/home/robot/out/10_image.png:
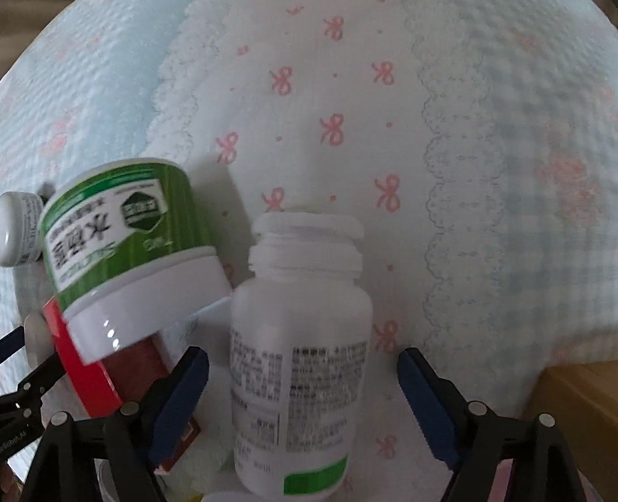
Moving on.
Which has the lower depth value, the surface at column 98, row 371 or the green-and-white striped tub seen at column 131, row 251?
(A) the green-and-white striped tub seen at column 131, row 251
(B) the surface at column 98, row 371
A

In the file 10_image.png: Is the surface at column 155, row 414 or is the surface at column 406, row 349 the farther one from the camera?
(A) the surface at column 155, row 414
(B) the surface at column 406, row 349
B

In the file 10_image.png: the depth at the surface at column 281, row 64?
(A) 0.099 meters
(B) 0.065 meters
A

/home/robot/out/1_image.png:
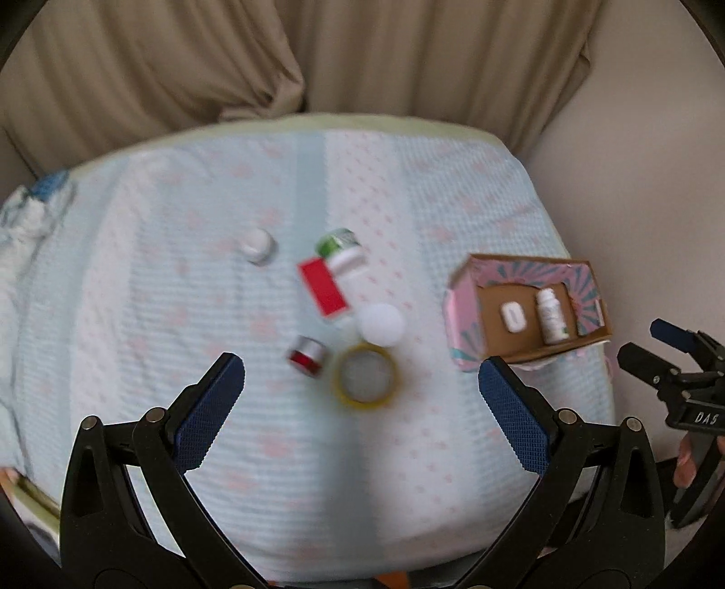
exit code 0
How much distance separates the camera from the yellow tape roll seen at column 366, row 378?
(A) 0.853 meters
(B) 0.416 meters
B

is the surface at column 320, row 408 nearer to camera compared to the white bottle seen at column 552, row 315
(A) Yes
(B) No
A

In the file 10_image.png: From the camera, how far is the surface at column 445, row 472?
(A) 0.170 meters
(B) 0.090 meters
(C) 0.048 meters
B

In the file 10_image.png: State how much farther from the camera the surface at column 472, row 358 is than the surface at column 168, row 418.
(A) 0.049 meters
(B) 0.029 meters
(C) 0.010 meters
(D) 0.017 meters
B

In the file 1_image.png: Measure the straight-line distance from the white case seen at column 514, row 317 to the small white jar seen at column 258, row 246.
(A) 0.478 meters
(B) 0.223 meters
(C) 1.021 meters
A

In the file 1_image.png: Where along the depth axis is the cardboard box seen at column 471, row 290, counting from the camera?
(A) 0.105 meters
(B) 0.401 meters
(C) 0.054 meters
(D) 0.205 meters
B

